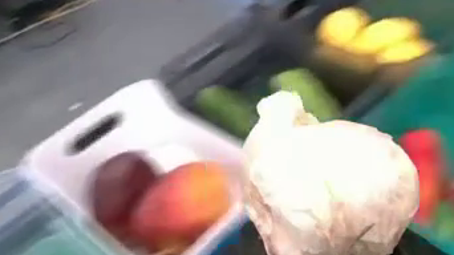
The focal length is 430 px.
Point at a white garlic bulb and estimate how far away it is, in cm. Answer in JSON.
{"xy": [327, 207], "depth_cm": 8.4}
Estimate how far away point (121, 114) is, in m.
0.41
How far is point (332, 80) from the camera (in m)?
0.45
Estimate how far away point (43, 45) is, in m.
2.34
